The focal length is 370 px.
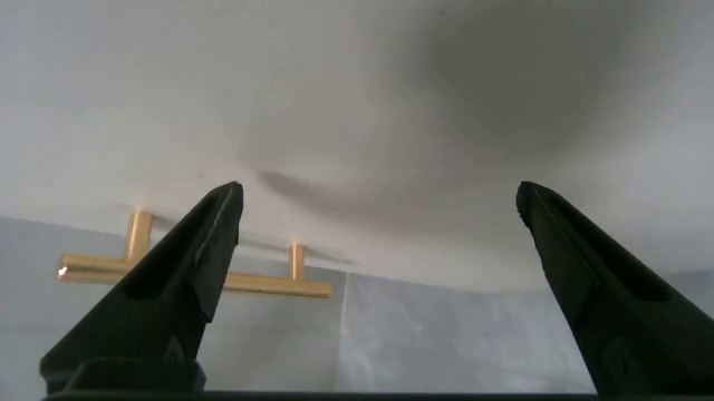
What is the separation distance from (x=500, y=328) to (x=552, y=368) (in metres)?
0.109

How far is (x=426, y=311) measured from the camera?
83.4 cm

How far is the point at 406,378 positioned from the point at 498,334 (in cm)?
24.2

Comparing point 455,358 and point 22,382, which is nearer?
point 22,382

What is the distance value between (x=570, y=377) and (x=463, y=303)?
225mm

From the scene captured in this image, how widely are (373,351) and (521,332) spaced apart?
36.9 cm

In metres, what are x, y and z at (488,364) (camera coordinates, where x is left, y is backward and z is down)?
(-0.259, -0.714, 0.326)

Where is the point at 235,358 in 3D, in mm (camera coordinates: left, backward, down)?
(240, -728, 318)

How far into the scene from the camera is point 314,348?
86.9cm

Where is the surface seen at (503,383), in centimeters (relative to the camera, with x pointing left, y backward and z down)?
(-27.8, -68.6, 34.9)

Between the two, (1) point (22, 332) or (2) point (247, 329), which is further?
(2) point (247, 329)

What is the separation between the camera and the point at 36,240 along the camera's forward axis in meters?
0.547

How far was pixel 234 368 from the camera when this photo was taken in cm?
72.4

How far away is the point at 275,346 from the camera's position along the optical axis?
0.794 metres

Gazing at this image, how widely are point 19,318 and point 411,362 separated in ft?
2.340

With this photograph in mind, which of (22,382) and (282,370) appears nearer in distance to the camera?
(22,382)

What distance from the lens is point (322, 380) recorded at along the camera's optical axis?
0.883 meters

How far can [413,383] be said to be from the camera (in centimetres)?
81.2

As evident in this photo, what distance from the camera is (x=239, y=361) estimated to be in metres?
0.733

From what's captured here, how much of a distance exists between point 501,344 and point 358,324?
1.222 feet

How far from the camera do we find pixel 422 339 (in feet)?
2.704
